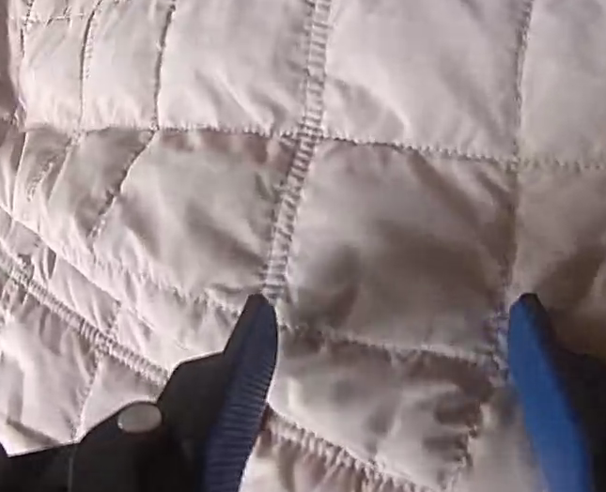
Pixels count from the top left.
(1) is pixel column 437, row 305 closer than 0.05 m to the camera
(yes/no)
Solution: No.
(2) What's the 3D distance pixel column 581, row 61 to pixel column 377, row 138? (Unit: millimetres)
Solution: Around 55 mm.
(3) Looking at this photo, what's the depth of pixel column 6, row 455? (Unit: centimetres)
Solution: Around 7.7 cm.
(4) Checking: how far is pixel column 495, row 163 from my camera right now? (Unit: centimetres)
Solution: Around 13.1 cm.
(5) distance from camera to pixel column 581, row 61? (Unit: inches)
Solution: Around 4.7 in.
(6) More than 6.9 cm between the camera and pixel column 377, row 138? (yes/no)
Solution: Yes.
